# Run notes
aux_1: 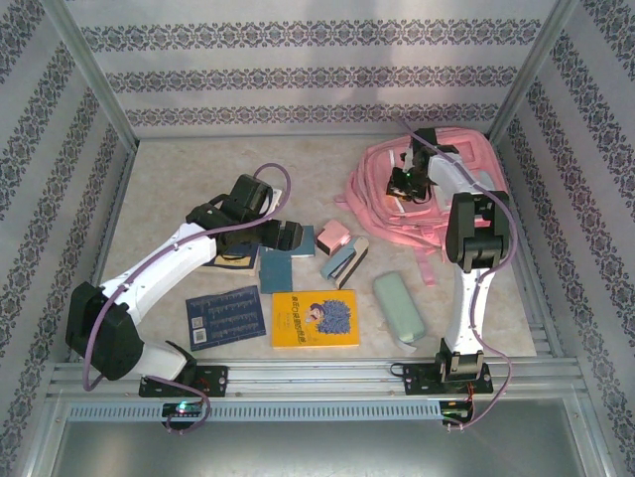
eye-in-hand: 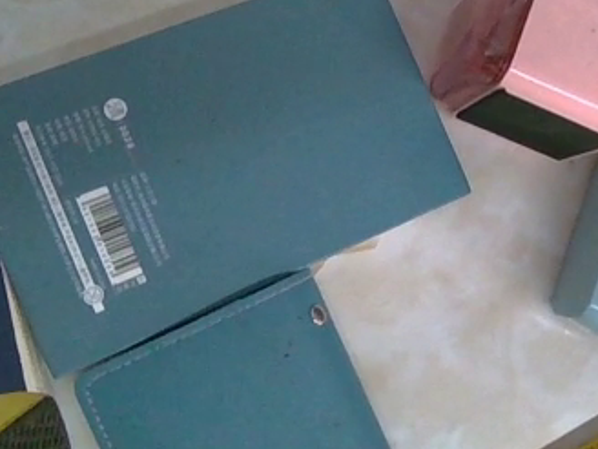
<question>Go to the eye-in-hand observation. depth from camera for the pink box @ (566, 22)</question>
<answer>Approximately 214mm</answer>
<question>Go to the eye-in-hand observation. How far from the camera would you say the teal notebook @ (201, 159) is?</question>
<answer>Approximately 239mm</answer>
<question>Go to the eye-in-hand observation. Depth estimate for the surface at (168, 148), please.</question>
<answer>Approximately 238mm</answer>
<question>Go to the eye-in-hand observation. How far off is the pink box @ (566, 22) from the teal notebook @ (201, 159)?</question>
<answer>Approximately 125mm</answer>
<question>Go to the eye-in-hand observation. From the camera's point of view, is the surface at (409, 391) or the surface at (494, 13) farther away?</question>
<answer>The surface at (409, 391)</answer>
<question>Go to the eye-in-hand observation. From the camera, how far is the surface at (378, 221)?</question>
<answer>Approximately 245mm</answer>
